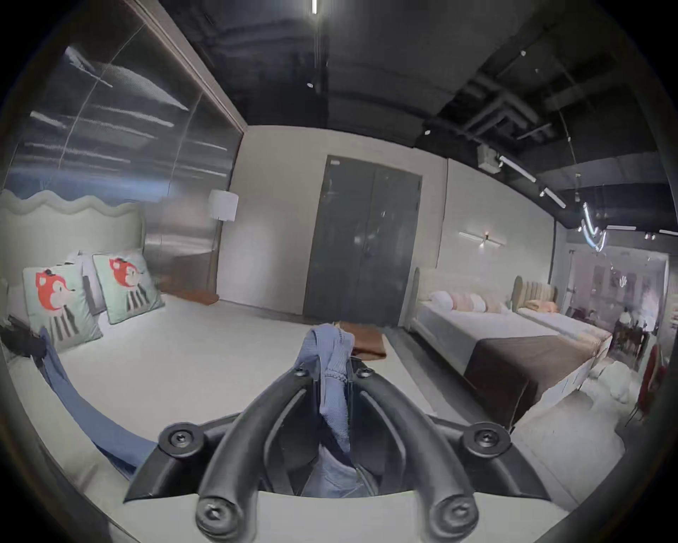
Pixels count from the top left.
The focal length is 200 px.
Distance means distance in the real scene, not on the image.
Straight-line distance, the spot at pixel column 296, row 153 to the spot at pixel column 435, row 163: 2.17m.
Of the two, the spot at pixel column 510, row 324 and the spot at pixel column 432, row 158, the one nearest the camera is the spot at pixel column 510, row 324.
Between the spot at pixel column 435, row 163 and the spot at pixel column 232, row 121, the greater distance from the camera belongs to the spot at pixel column 435, row 163.
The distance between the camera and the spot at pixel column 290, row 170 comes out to 2.58m.
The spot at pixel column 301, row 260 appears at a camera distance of 2.74m.
